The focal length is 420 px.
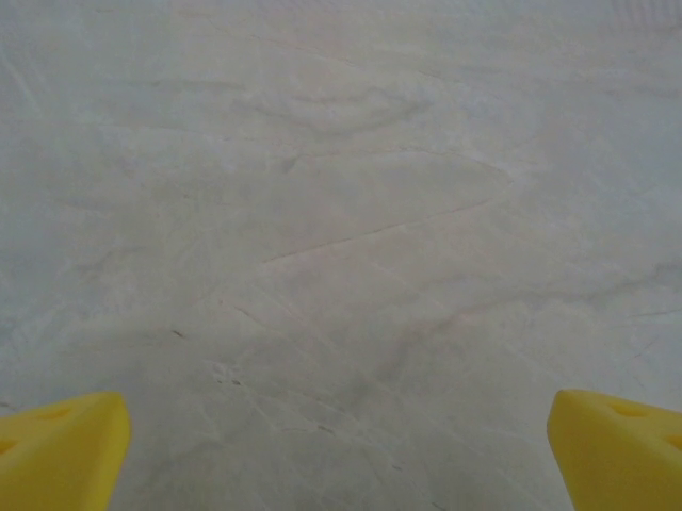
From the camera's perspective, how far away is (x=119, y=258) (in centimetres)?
15.8

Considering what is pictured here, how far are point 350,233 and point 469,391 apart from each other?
73 millimetres

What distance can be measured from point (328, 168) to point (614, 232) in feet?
0.41

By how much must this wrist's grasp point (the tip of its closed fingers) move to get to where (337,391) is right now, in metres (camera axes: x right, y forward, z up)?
(0.000, 0.041, -0.008)

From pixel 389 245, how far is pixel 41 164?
0.16 m

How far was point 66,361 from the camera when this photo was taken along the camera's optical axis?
13.5 cm

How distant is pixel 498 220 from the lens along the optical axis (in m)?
0.17

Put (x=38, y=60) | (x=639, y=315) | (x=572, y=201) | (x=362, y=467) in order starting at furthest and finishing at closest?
1. (x=38, y=60)
2. (x=572, y=201)
3. (x=639, y=315)
4. (x=362, y=467)

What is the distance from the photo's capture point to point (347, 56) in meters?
0.24

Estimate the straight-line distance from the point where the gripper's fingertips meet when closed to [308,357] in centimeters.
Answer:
4.8

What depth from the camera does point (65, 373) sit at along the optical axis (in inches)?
5.25

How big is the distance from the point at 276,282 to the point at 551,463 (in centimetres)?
10.6

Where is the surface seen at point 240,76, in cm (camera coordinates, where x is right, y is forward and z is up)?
(-5.1, 22.4, 9.8)

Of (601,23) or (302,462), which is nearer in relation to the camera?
(302,462)

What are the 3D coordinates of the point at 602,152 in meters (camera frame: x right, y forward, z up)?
(0.131, 0.202, 0.051)

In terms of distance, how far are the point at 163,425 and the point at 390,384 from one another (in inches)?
2.80

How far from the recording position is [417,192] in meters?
0.18

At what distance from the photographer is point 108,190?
17.6cm

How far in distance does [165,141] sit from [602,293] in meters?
0.20

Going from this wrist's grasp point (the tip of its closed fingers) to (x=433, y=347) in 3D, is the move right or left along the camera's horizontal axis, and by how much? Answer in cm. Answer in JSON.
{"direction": "right", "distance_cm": 3.3}

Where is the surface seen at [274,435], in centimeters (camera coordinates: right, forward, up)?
(-1.8, 12.5, -5.4)

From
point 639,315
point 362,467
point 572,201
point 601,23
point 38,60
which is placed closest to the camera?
point 362,467

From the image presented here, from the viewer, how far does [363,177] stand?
0.611 ft

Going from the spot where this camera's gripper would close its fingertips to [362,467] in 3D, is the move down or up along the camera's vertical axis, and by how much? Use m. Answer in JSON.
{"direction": "down", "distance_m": 0.026}

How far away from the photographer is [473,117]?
8.37 inches

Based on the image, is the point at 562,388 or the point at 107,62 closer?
the point at 562,388
